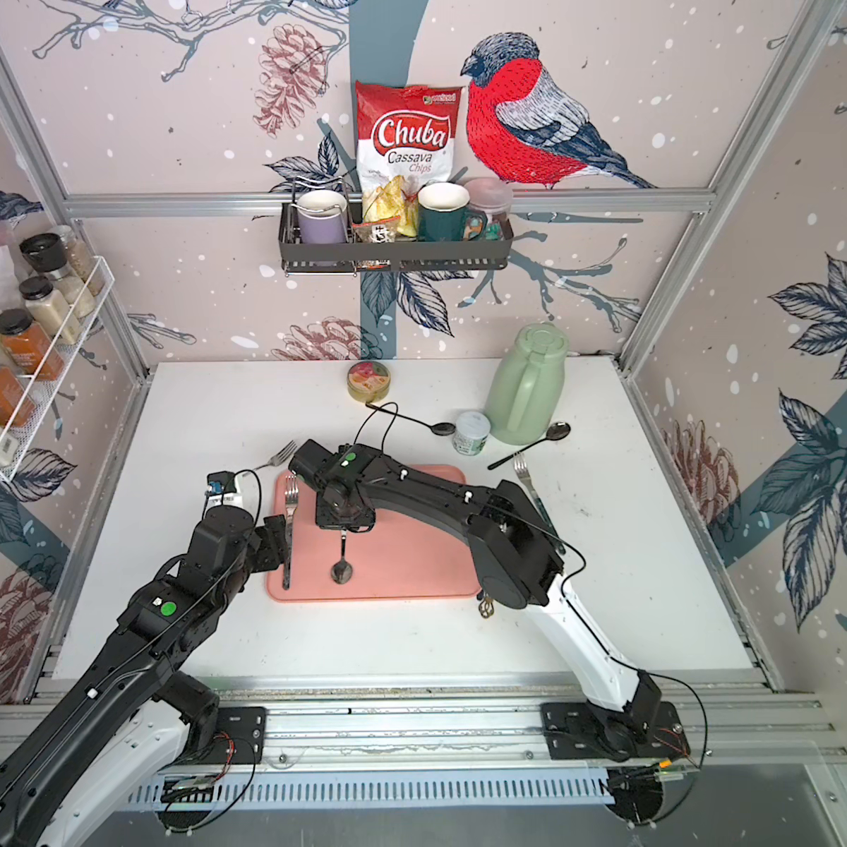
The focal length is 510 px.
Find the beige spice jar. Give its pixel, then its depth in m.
(49, 310), 0.774 m
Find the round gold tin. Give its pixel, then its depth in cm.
(368, 382), 115.8 cm
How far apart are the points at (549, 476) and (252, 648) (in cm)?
64.4
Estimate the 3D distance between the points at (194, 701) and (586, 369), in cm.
107.1
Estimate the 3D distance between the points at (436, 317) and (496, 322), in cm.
14.4
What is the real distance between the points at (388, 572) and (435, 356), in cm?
57.0
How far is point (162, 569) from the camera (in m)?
0.585
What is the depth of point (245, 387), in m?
1.208
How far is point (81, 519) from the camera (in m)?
1.029
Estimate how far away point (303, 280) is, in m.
1.126
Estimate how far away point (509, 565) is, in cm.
57.3
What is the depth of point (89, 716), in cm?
46.1
